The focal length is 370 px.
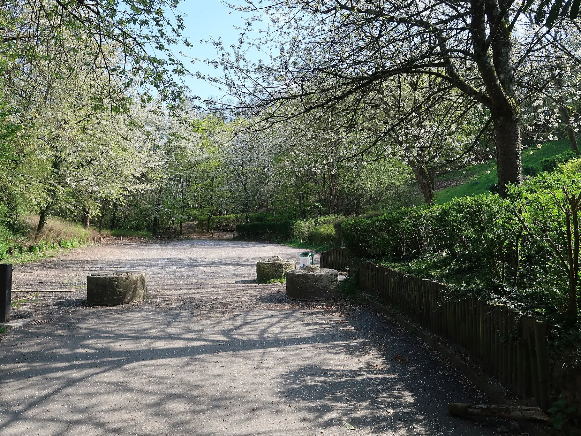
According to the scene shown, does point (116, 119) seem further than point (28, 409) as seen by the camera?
Yes

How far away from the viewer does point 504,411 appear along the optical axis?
292 centimetres

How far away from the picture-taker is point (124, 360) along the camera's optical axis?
14.8 feet

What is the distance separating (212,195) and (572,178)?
128 ft

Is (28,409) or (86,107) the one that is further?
(86,107)

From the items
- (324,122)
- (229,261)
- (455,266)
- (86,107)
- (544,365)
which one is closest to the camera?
(544,365)

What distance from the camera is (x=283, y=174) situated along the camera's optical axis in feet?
105

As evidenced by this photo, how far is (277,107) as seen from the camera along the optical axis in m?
7.06

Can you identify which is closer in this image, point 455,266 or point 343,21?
point 455,266

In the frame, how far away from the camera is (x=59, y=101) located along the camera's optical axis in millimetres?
12741

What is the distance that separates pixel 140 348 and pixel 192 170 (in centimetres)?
3516

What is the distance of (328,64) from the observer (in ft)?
22.8

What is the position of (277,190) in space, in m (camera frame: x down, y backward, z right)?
(-2.52, -34.15, -1.18)

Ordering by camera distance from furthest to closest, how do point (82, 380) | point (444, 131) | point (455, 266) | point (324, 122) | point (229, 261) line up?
point (229, 261)
point (324, 122)
point (444, 131)
point (455, 266)
point (82, 380)

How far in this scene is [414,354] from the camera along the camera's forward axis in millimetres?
4692

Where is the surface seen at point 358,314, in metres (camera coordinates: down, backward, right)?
(1.82, -6.98, 1.28)

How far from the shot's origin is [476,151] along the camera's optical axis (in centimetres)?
1263

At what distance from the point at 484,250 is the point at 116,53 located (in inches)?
564

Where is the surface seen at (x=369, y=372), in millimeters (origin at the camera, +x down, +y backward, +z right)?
(1768, -4208, 901)

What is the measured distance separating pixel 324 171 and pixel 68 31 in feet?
61.8

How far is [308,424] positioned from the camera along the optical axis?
3.12 meters

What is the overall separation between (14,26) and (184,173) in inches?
1179

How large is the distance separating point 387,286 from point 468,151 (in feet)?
11.0
